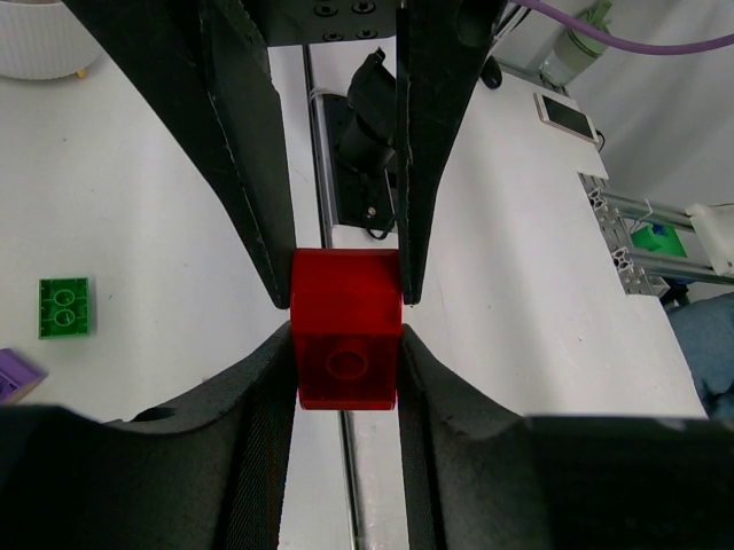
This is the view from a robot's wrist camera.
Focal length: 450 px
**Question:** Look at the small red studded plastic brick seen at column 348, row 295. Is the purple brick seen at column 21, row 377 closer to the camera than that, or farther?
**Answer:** farther

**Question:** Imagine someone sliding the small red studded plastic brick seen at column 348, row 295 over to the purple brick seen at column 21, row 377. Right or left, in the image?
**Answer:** left

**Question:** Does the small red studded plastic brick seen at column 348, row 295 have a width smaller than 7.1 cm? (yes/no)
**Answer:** yes

